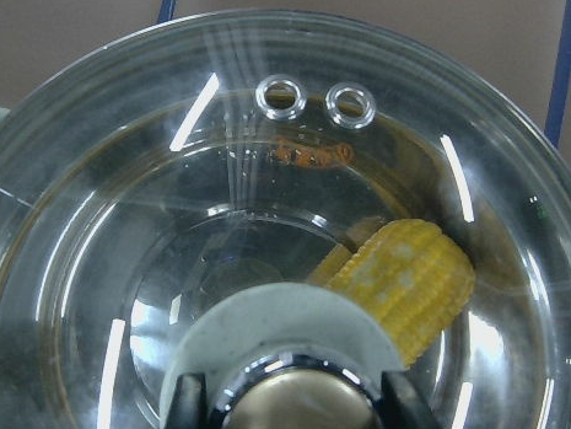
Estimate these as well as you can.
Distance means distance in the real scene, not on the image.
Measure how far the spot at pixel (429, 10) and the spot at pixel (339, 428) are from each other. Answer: 11.2 inches
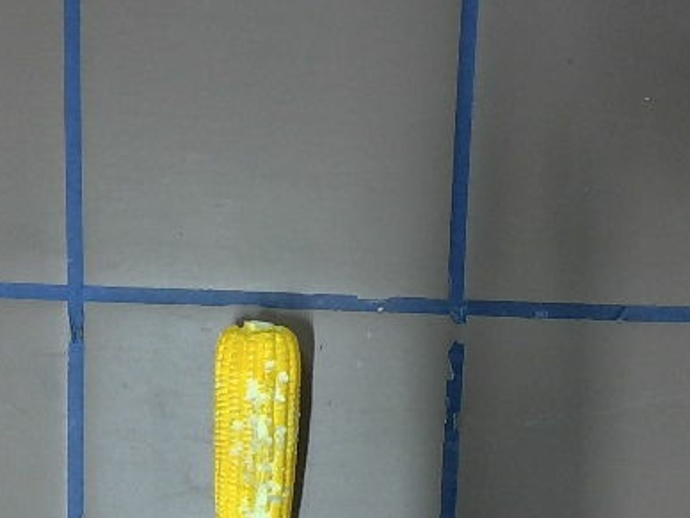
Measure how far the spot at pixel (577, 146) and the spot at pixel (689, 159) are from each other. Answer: 2.7 inches
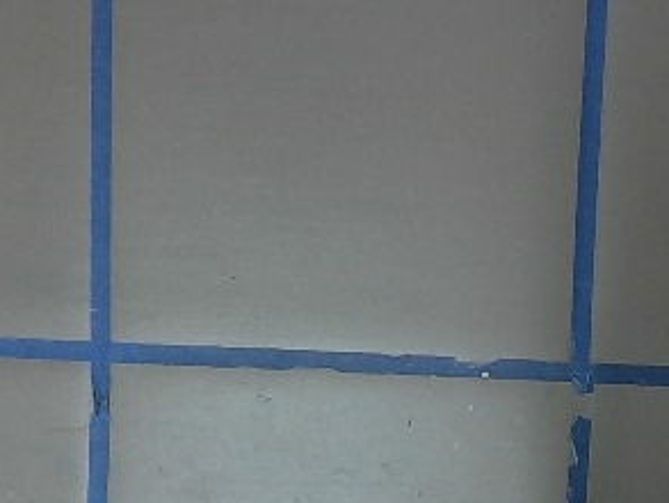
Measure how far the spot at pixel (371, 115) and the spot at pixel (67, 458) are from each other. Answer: 9.0 inches
